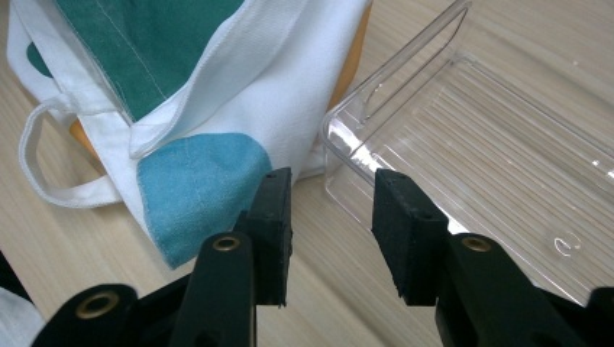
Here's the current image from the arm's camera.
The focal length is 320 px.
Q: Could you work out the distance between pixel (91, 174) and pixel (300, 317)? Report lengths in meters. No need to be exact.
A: 0.17 m
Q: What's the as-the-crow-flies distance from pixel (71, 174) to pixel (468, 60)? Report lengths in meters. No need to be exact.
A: 0.30 m
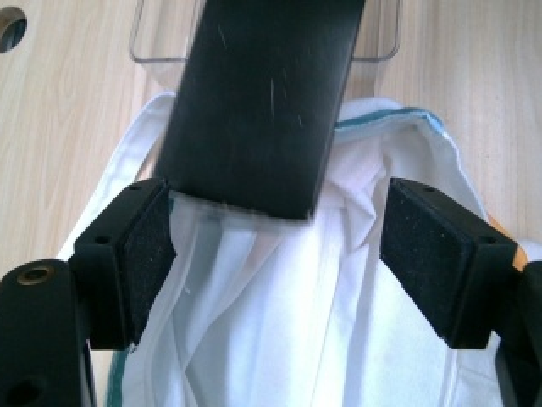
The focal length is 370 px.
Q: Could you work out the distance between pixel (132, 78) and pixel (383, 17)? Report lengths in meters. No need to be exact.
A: 0.20 m
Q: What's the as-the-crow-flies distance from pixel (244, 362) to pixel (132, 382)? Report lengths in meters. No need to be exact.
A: 0.08 m
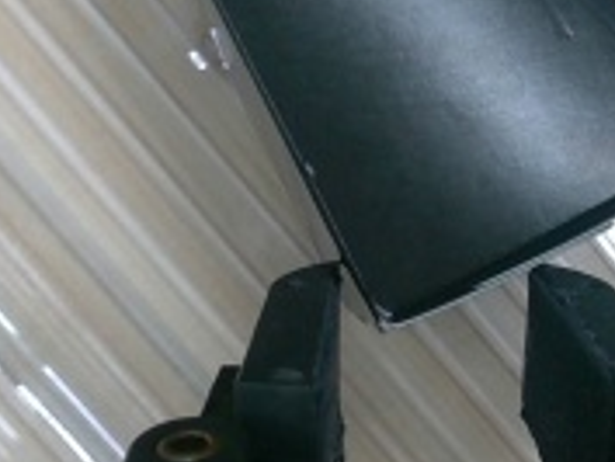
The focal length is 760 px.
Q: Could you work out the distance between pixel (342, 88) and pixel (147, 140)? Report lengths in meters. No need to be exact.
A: 0.07 m
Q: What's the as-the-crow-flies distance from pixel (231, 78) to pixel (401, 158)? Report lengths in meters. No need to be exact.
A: 0.07 m
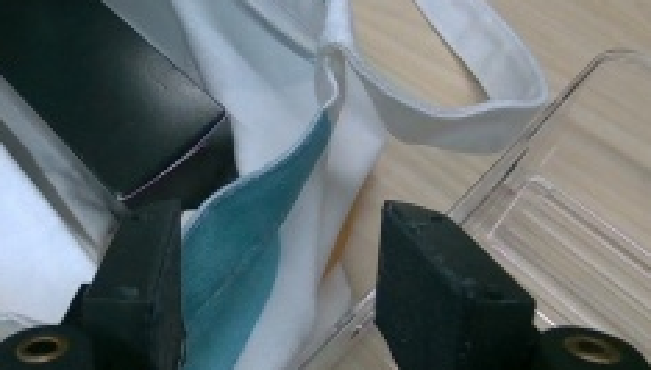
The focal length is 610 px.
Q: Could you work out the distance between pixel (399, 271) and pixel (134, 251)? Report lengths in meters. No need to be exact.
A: 0.04 m
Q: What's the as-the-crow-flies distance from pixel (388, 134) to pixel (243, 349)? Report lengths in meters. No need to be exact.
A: 0.13 m
